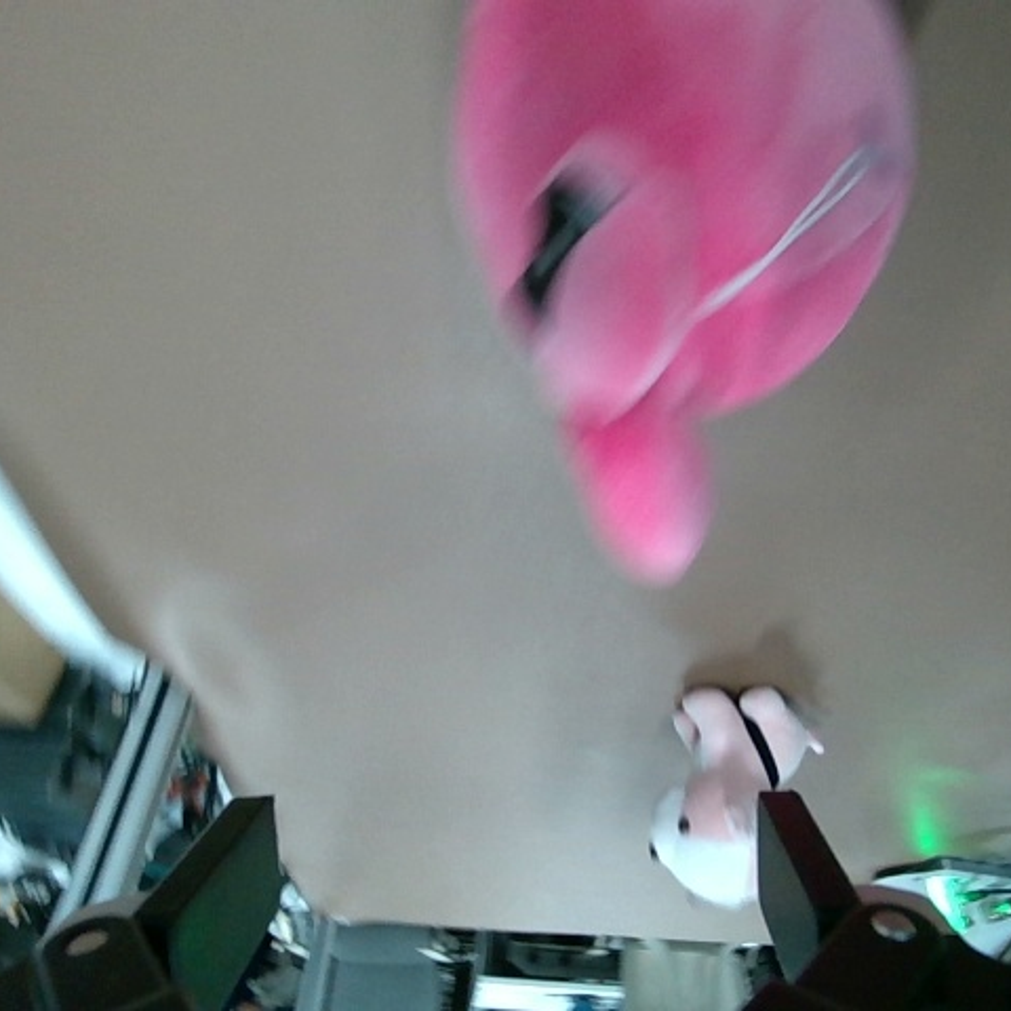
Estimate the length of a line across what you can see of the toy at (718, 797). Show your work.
Real size ≈ 18.6 cm
Endpoints: (680, 882), (768, 686)
Apparent size = sqrt((768 - 680)^2 + (882 - 686)^2) = 215 px
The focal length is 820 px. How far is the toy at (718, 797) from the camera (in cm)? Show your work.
Distance = focal length * real size / apparent size = 820 * 18.6 / 215 = 70.9 cm
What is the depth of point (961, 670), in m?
0.717
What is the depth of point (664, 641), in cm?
69.7
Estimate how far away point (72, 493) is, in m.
0.562
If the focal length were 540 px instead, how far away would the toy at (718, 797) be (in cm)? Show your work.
Distance = focal length * real size / apparent size = 540 * 18.6 / 215 = 46.7 cm
